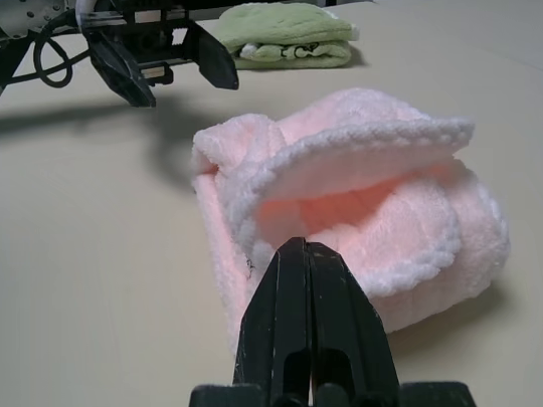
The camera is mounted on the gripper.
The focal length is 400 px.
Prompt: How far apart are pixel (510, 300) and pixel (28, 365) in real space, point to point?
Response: 23.0 centimeters

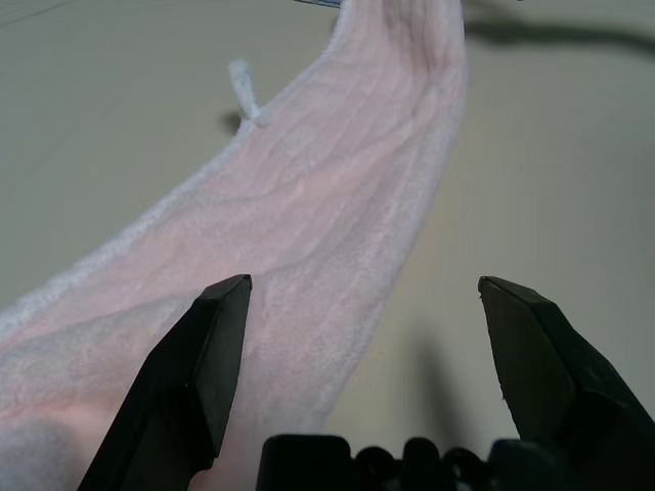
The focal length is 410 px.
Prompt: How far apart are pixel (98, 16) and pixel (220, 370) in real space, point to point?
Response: 39.9 centimeters

